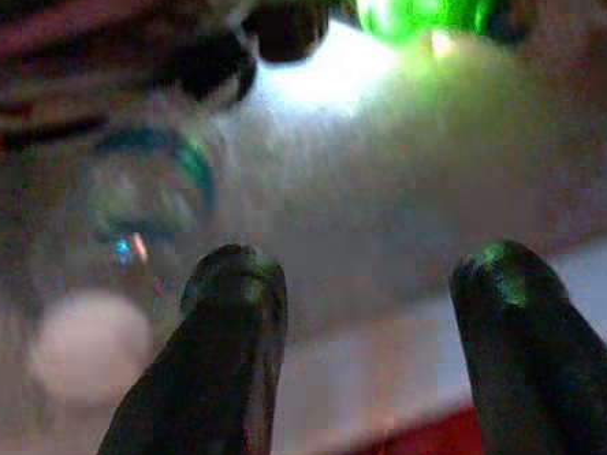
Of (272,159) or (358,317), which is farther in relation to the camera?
(272,159)

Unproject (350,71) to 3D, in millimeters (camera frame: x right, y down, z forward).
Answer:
(30, -98, 352)

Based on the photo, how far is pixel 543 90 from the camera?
29.7 centimetres

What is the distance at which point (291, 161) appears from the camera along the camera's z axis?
27.2 cm

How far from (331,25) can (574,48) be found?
0.159 m

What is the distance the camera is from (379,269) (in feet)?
0.667

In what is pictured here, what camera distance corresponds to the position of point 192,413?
0.198 ft

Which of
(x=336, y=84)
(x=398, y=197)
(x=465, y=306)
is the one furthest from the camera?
(x=336, y=84)

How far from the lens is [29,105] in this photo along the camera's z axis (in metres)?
0.283

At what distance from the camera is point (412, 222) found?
0.733ft

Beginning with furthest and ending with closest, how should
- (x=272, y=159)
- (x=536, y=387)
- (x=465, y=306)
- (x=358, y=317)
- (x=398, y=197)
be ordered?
(x=272, y=159), (x=398, y=197), (x=358, y=317), (x=465, y=306), (x=536, y=387)

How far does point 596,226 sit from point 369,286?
91 mm

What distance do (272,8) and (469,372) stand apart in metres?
0.293

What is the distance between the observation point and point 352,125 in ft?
0.969

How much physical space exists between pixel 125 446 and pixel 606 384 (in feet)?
0.176

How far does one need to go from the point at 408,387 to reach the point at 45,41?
0.787ft

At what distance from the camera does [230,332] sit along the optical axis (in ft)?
0.234

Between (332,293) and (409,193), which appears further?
(409,193)

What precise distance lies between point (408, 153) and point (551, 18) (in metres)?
0.135

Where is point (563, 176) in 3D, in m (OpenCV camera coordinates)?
(0.112, -0.022, 0.234)

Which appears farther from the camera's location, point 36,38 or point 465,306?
point 36,38

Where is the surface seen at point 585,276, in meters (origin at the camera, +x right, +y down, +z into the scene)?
(0.096, 0.017, 0.183)

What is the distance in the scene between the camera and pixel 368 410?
0.507 ft
